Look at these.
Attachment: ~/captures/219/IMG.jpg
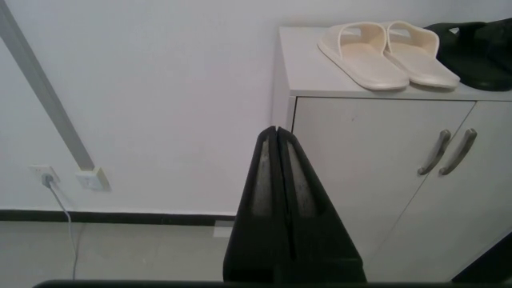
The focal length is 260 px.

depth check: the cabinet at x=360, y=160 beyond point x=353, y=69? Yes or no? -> Yes.
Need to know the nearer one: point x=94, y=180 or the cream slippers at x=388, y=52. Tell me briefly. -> The cream slippers at x=388, y=52, it seems.
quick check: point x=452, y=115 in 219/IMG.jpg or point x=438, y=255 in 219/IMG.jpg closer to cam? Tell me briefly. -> Point x=452, y=115 in 219/IMG.jpg is closer to the camera.
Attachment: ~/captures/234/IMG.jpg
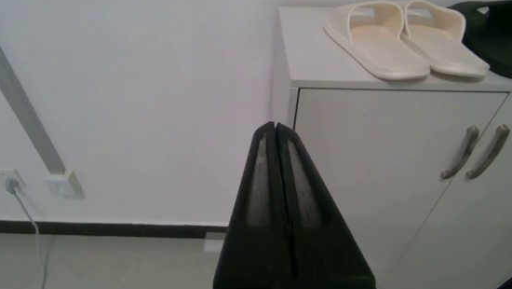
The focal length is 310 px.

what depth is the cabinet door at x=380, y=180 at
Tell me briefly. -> It's about 38.4cm away.
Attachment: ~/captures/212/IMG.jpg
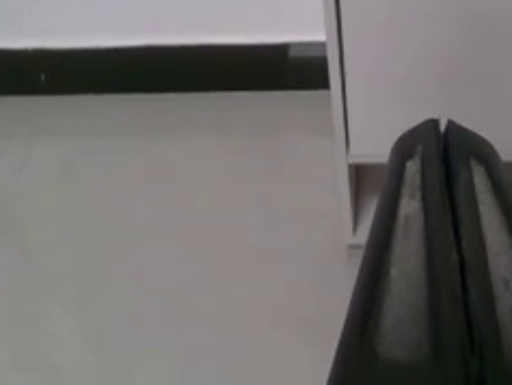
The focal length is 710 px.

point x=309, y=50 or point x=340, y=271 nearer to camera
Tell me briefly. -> That would be point x=340, y=271.
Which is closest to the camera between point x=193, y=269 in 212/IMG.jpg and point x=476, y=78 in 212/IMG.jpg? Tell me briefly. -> Point x=476, y=78 in 212/IMG.jpg is closer to the camera.
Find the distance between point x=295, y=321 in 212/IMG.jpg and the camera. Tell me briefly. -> Close to 61.3cm.
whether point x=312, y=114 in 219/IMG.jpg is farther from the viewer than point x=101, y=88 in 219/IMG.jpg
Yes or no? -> No.
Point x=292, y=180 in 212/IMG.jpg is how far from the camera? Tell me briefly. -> Maybe 70.4cm.
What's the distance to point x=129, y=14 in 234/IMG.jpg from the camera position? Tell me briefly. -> Roughly 48.0cm.
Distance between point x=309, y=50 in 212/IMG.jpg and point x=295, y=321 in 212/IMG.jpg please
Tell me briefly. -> Looks like 29.3cm.
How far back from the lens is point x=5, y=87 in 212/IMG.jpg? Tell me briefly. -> It's 81.6cm away.
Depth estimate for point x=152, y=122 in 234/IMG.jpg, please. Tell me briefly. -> Point x=152, y=122 in 234/IMG.jpg sits about 61.2cm away.
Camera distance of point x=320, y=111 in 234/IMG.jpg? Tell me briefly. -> Approximately 31.0cm.
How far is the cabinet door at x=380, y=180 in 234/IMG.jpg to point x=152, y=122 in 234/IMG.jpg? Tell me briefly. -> Roughly 44.1cm.
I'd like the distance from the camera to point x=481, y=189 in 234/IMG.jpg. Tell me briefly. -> Somewhere near 40.5cm.
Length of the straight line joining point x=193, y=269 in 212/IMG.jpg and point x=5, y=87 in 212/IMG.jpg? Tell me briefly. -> I'd say 31.9cm.
